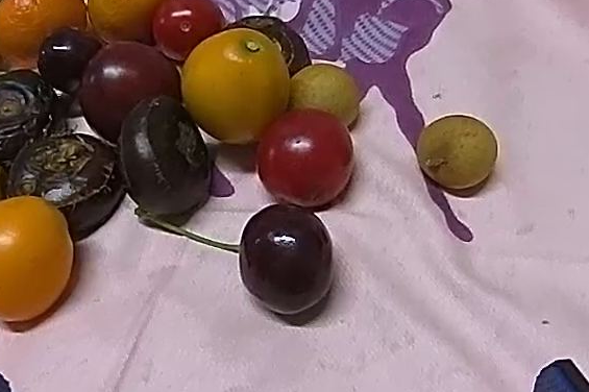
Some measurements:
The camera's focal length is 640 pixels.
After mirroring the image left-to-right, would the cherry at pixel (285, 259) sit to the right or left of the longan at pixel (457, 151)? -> right
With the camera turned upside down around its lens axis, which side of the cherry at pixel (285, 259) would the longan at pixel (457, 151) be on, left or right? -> left
